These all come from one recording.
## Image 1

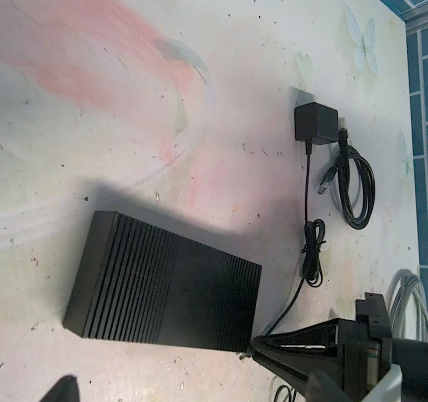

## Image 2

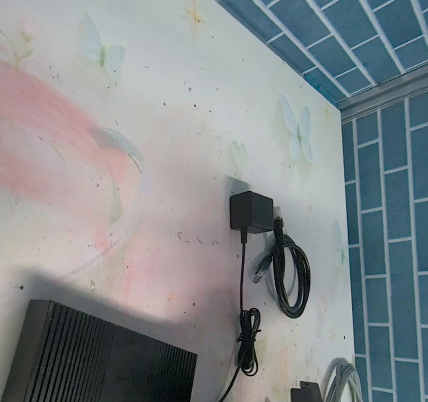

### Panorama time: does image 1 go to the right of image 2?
No

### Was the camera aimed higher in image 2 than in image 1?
Yes

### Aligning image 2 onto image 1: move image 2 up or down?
Up

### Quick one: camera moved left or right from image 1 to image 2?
Right

